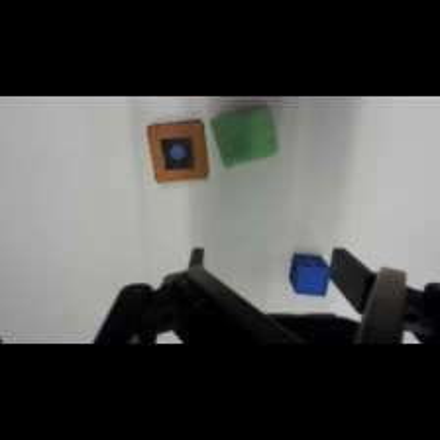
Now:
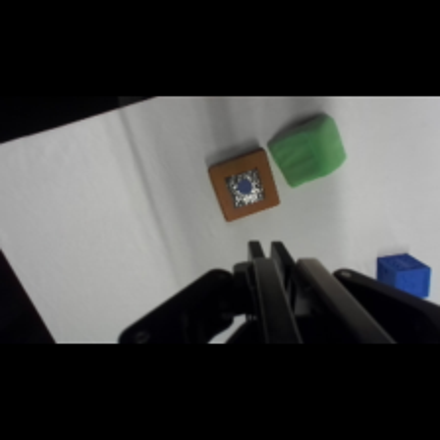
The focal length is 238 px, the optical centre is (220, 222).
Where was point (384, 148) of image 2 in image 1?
[315, 151]
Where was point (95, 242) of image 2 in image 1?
[30, 174]
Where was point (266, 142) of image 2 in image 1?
[210, 117]
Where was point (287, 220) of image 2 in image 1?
[217, 198]
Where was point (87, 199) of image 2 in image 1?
[30, 130]
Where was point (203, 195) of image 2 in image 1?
[143, 154]
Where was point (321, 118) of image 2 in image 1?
[260, 107]
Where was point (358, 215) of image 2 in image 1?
[282, 208]
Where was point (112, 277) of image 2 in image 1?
[42, 214]
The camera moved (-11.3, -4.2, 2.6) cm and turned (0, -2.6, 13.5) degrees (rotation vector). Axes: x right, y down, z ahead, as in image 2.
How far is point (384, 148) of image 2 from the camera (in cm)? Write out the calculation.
Same point in image 1: (315, 151)
Lens distortion: small
Without the rotation = (315, 151) rotated by (0, 2.6, -13.5) degrees = (308, 128)
Shift in x = 308 - 384 = -76 px
Pixels from centre = 308 - 220 = 88 px
Depth = (focal length · move right - pixels from centre · move ahead) / shift = (238 · (-11.3) - 88 · 2.6) / (-76) = (-2689.4 - 228.8) / (-76) = -2918.2 / (-76) = 38.4 cm
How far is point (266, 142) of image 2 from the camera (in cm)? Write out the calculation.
Same point in image 1: (210, 117)
Lens distortion: small
Without the rotation = (210, 117) rotated by (0, 2.6, -13.5) degrees = (197, 121)
Shift in x = 197 - 266 = -69 px
Pixels from centre = 197 - 220 = -23 px
Depth = (focal length · move right - pixels from centre · move ahead) / shift = (238 · (-11.3) - (-23) · 2.6) / (-69) = (-2689.4 - (-59.8)) / (-69) = -2629.6 / (-69) = 38.1 cm
